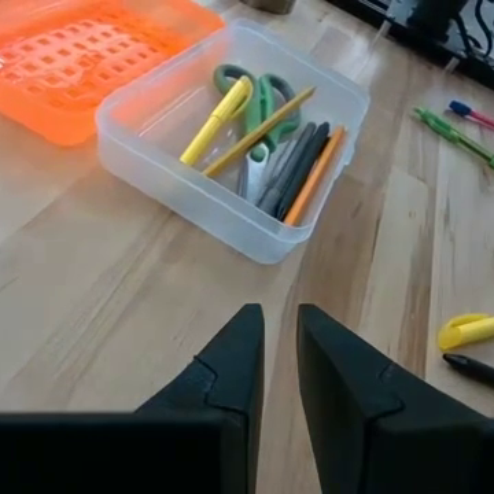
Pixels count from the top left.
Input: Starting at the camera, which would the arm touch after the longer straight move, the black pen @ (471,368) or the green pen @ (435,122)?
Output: the green pen
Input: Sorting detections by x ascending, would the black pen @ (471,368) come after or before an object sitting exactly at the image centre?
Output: after
